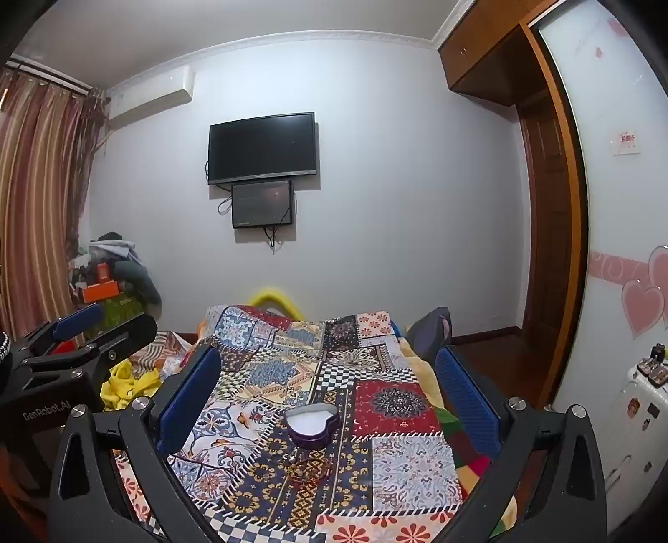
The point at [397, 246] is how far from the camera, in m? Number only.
1.654
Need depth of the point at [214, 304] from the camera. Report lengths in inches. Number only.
66.9
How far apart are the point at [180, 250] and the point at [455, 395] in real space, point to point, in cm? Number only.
189.2
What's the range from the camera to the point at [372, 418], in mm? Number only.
415
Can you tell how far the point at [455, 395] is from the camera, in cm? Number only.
9.0
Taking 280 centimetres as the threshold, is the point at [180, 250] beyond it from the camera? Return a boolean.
false
